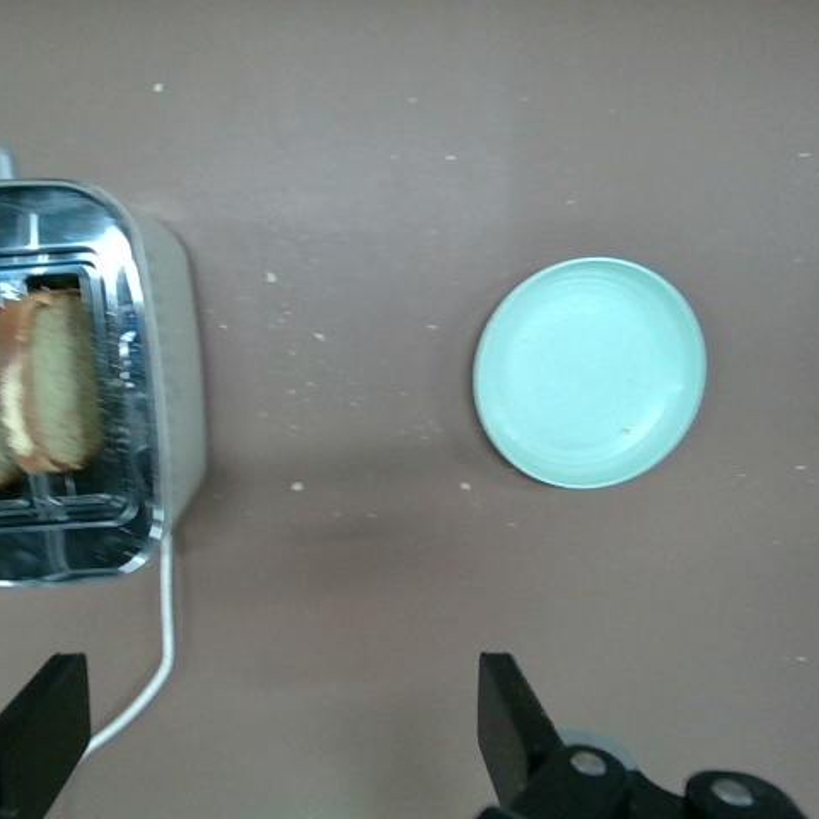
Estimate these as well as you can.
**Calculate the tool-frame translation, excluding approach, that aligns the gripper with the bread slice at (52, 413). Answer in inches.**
5.7 inches to the left, 1.8 inches up

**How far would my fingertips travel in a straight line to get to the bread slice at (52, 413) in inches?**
10.2 inches

